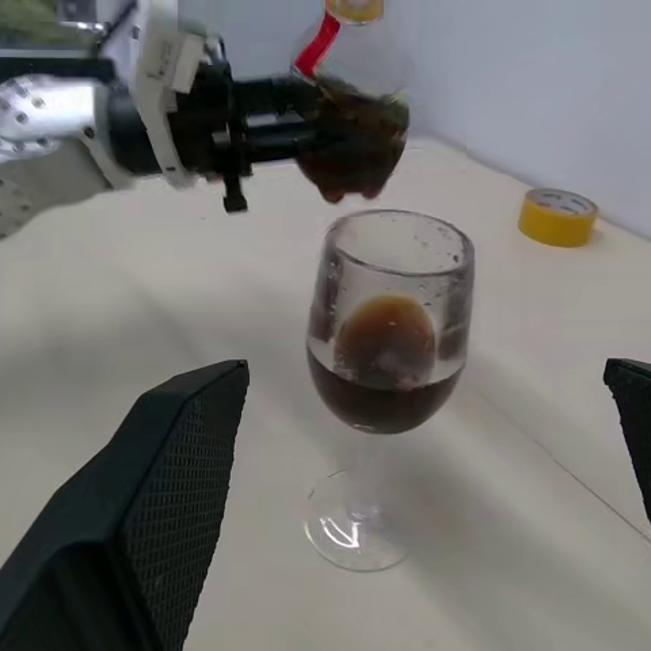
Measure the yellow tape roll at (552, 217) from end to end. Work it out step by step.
True span ≈ 8.2 cm
Opposite edges: (521, 211), (593, 225)
Span in pixels = sqrt((593 - 521)^2 + (225 - 211)^2) = 73 px
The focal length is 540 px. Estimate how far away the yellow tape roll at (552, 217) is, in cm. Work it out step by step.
Depth = focal length * true span / span in pixels = 540 * 8.2 / 73 = 60.7 cm
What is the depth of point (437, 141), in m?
0.869
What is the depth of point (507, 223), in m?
0.652
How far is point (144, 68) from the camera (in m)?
0.236
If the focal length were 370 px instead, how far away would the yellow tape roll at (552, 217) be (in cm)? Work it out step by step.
Depth = focal length * true span / span in pixels = 370 * 8.2 / 73 = 41.6 cm
